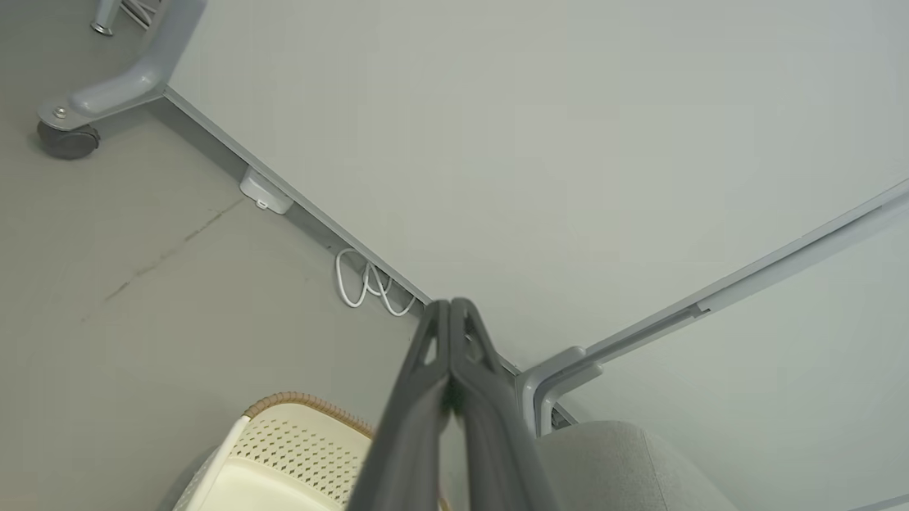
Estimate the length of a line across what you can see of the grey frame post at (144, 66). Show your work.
Actual size ≈ 23.7 cm
Endpoints: (64, 130), (196, 26)
Size in the image = √((196 − 64)² + (130 − 26)²) = 168 px
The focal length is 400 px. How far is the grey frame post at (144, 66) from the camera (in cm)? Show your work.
Depth = focal length × actual size ÷ size in the image = 400 × 23.7 ÷ 168 = 56.4 cm
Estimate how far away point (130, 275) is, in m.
0.512
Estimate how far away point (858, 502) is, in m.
1.215
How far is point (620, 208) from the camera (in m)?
0.711
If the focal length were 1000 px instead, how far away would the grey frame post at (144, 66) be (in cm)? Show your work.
Depth = focal length × actual size ÷ size in the image = 1000 × 23.7 ÷ 168 = 141.1 cm
